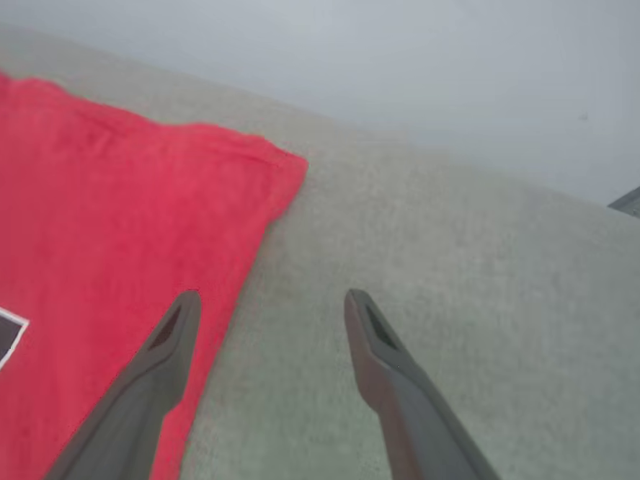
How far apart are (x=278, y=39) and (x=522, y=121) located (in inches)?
10.15

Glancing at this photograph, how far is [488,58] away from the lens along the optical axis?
1.093 feet

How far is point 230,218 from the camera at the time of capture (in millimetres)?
206

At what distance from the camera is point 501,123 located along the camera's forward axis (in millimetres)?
390

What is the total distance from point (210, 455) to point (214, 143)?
17.6 centimetres

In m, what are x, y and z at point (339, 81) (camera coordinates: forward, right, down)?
(0.391, 0.020, -0.172)

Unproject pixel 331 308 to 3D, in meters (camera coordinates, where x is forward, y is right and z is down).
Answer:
(0.198, 0.006, 0.037)

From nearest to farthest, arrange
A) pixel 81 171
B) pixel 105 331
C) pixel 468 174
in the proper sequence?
pixel 105 331
pixel 81 171
pixel 468 174

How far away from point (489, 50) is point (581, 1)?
0.068 m

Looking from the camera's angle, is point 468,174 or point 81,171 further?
point 468,174

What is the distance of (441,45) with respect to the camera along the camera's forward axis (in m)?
0.332

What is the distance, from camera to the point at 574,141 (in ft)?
1.270

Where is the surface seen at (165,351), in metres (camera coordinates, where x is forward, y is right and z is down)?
(0.078, -0.035, 0.026)

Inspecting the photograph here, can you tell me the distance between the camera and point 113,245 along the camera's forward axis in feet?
0.621

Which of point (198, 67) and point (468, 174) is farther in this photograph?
point (198, 67)

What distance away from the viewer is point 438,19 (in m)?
0.313

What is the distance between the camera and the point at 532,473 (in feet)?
0.599

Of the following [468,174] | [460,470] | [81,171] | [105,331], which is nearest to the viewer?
[460,470]

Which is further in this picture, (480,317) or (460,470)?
(480,317)

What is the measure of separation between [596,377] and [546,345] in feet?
0.098

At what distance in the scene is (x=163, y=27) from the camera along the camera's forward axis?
37.6 cm

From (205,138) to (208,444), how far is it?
0.175m

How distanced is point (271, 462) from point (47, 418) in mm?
107
